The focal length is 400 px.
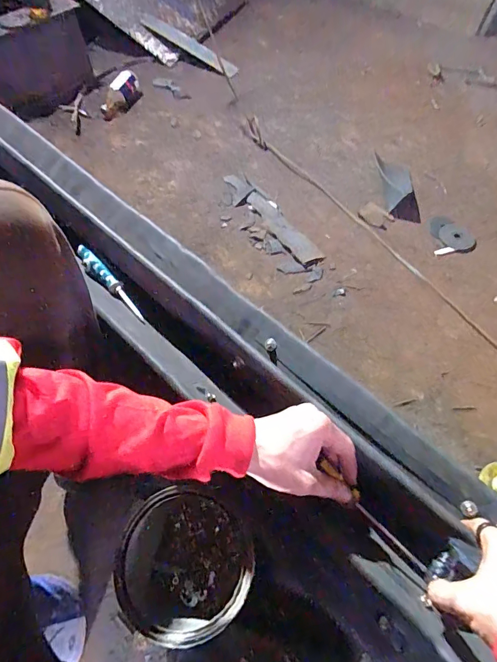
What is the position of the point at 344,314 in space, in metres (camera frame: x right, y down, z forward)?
(0.216, -0.036, 0.894)

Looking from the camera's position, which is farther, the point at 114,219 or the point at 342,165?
the point at 342,165

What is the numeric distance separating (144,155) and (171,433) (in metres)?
1.122

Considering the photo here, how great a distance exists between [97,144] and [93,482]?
987 millimetres

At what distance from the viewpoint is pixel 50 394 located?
1.008ft

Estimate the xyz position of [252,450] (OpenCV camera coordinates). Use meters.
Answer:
(0.004, 0.107, 0.357)

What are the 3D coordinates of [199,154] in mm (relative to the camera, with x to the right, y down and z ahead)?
(-149, -541, 1219)

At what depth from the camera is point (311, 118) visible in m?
1.461

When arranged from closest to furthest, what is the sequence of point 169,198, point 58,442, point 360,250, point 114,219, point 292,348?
point 58,442, point 292,348, point 114,219, point 360,250, point 169,198

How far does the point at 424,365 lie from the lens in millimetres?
850

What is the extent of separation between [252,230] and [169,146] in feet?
1.812

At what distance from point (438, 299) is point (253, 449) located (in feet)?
2.449

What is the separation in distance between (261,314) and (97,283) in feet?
0.781

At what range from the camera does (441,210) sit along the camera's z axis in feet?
3.624

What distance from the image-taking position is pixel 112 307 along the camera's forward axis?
0.557 metres

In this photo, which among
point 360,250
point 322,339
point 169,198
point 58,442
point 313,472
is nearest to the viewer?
point 58,442

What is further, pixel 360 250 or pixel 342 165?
pixel 342 165

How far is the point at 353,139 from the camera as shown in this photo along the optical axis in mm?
1269

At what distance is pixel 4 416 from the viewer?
0.981 feet

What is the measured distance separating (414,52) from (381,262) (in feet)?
3.391

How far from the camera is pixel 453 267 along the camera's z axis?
3.150 ft

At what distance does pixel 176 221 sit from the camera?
1.089m

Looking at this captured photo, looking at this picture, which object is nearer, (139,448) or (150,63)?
(139,448)
